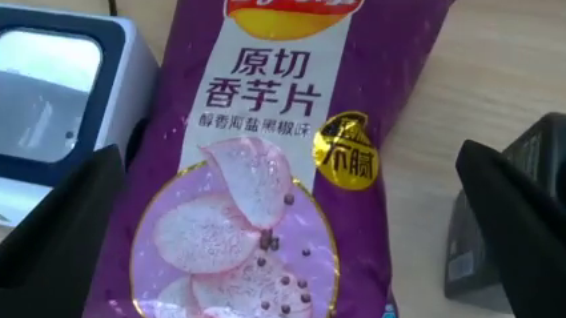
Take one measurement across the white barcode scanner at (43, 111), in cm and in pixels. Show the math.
Real size ~ 12.6 cm
Endpoints: (1, 224), (81, 13)
Size in pixels = sqrt((81 - 1)**2 + (224 - 13)**2) = 226 px
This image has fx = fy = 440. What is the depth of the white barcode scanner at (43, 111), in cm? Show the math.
Distance from the camera = focal length * real size / size in pixels = 440 * 12.6 / 226 = 24.5 cm
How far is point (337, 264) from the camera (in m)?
0.181
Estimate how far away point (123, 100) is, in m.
0.224
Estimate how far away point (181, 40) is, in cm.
24.1
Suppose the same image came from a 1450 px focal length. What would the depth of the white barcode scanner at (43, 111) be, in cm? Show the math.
Distance from the camera = focal length * real size / size in pixels = 1450 * 12.6 / 226 = 80.8 cm
